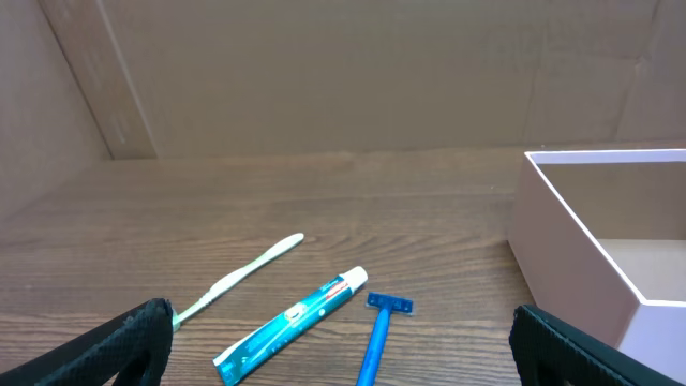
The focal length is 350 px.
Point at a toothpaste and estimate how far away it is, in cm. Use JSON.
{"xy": [258, 346], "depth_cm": 27.2}
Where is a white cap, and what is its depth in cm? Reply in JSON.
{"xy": [356, 275], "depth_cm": 32.2}
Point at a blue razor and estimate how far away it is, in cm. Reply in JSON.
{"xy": [389, 303], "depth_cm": 29.8}
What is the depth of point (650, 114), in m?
0.55
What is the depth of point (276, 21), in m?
0.52
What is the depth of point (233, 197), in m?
0.51
